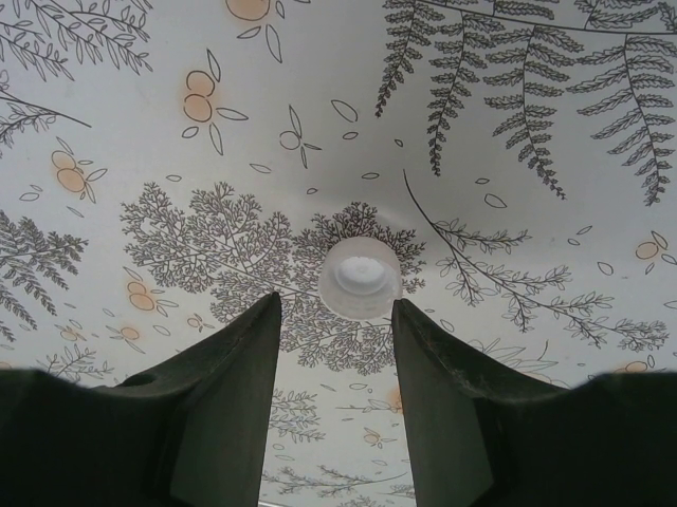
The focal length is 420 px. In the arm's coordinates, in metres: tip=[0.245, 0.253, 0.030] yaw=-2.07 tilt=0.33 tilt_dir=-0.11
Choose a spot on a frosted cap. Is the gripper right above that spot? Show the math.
Frosted cap: at (361, 279)
Where the gripper would land: (340, 281)
Error right in the image ≈ 0.008 m
Error up in the image ≈ 0.001 m
Image right, in the arm's axes = (cos(yaw), sin(yaw)) = (cos(-2.07), sin(-2.07)) = (-0.479, -0.878)
Image up, in the arm's axes = (-sin(yaw), cos(yaw)) = (0.878, -0.479)
Move = error right · image right + error up · image up = 0.008 · (-0.479, -0.878) + 0.001 · (0.878, -0.479) = (-0.003, -0.008) m
Target = tip + move = (0.245, 0.253) + (-0.003, -0.008) = (0.242, 0.245) m
Distance to move = √((-0.003)² + (-0.008)²) = 0.009 m
Lined up (within 0.02 m)? 0.009 < 0.02, so yes
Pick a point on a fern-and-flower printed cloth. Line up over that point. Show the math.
Fern-and-flower printed cloth: at (194, 148)
Where the gripper would land: (340, 281)
Error right in the image ≈ -0.052 m
Error up in the image ≈ 0.049 m
Image right, in the arm's axes = (cos(yaw), sin(yaw)) = (cos(-2.07), sin(-2.07)) = (-0.479, -0.878)
Image up, in the arm's axes = (-sin(yaw), cos(yaw)) = (0.878, -0.479)
Move = error right · image right + error up · image up = -0.052 · (-0.479, -0.878) + 0.049 · (0.878, -0.479) = (0.068, 0.022) m
Target = tip + move = (0.245, 0.253) + (0.068, 0.022) = (0.313, 0.275) m
Distance to move = √(0.068² + 0.022²) = 0.071 m
Lined up before moving (within 0.02 m)? 0.071 ≥ 0.02, so no
